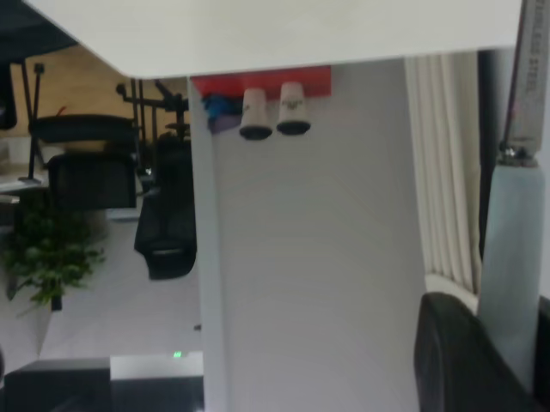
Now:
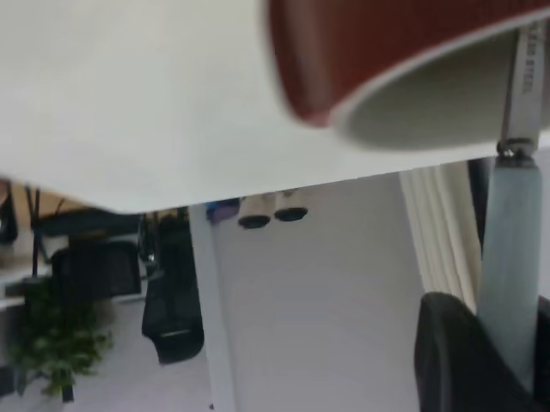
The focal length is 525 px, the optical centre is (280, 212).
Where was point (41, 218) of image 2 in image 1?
[40, 119]
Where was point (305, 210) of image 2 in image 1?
[308, 125]
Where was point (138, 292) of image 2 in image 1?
[133, 207]
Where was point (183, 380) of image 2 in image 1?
[171, 300]
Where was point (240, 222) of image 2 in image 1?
[241, 132]
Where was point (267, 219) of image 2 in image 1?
[269, 131]
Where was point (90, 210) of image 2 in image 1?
[90, 118]
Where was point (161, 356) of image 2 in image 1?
[152, 272]
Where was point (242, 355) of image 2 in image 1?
[233, 264]
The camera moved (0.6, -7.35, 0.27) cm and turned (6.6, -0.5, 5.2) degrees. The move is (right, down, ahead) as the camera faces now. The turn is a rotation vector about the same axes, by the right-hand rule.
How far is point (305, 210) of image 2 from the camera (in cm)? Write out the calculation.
Match in image 1: (308, 125)
Lens distortion: small
Corrected for the turn = (308, 125) rotated by (-6.6, 0.5, -5.2) degrees = (307, 184)
Shift in y = 184 - 210 = -26 px
Pixels from centre = 184 - 212 = -28 px
Depth = (focal length × move down - pixels from centre × move ahead) / shift = (525 × (-7.35) - (-28) × 0.27) / (-26) = (-3858.75 - (-7.56)) / (-26) = -3851.19 / (-26) = 148.1 cm
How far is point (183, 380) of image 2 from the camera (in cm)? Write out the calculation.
Match in image 1: (171, 300)
Lens distortion: small
Corrected for the turn = (171, 300) rotated by (-6.6, 0.5, -5.2) degrees = (184, 373)
Shift in y = 373 - 380 = -7 px, too small to triangulate
Depth by eye ≈ 593.6 cm
